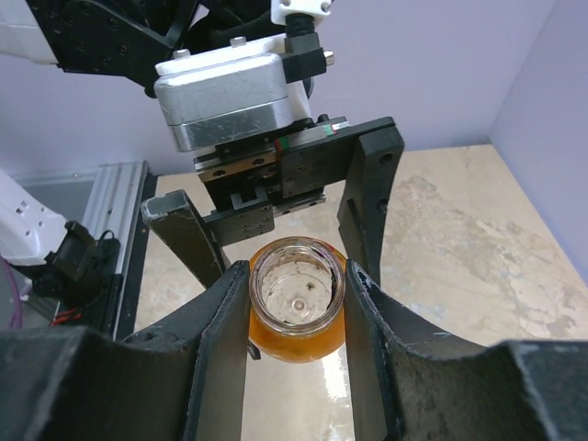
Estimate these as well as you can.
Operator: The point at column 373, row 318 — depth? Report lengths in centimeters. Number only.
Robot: 8.9
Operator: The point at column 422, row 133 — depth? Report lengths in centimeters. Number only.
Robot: 76.6
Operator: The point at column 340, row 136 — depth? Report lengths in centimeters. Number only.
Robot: 17.3
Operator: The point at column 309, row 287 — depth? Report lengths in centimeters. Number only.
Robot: 14.3
